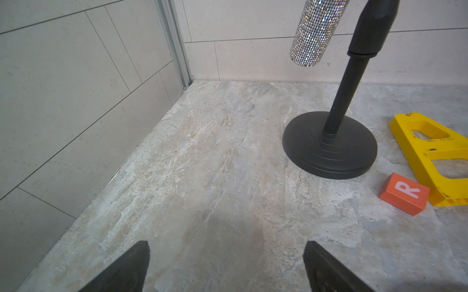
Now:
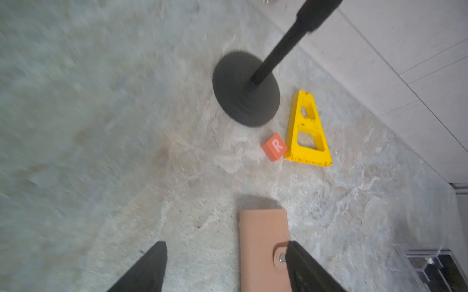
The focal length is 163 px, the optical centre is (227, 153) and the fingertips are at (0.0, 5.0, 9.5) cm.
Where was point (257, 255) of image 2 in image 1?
out of view
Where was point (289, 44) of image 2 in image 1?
[353, 82]
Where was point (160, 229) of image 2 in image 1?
out of view
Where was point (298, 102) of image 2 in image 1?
[402, 128]
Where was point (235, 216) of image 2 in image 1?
out of view
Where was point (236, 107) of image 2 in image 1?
[321, 163]
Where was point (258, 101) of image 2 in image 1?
[344, 147]
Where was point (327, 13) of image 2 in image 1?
[384, 31]
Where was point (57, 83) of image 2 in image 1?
[170, 196]
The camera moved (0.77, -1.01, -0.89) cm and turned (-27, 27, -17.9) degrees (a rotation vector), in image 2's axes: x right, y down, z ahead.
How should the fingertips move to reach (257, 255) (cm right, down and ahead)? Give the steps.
Match in image 1: out of view, so can't triangulate
Depth by eye ≈ 19.2 cm
Right of the camera ≈ 3.6 cm
Down from the camera ≈ 11.2 cm
Offset = (right, down, depth) - fingertips = (3.6, 11.2, 19.2) - (0.0, 5.0, 9.5) = (3.6, 6.2, 9.7) cm
Between the fingers? no
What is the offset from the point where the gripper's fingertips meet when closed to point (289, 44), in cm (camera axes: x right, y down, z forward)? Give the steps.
Match in image 1: (353, 82)
Lens distortion: small, but non-square pixels can throw off triangulation
Depth by eye ≈ 18.7 cm
Right of the camera ≈ 7.2 cm
Down from the camera ≈ -11.7 cm
Offset = (right, down, depth) - fingertips = (7.2, -11.7, 18.7) - (0.0, 5.0, 9.5) = (7.2, -16.7, 9.2) cm
Between the fingers? no
